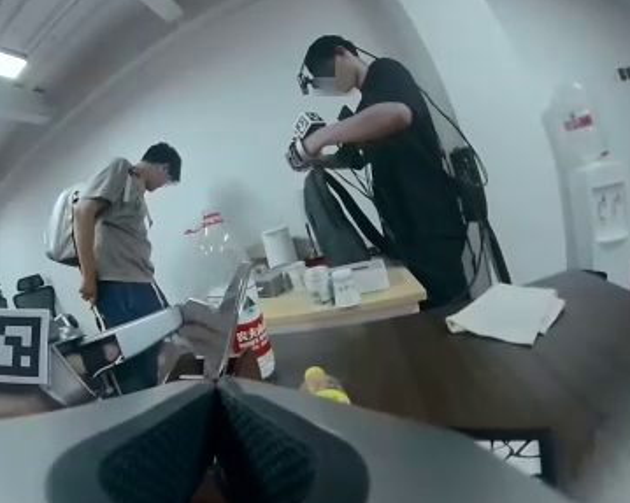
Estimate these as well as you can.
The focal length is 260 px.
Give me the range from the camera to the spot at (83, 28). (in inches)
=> 37.5
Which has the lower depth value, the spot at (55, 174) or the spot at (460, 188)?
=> spot at (460, 188)
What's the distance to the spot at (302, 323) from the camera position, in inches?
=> 31.2
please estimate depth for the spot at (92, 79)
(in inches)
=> 54.9
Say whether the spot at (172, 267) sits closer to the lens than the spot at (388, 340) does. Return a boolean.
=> False
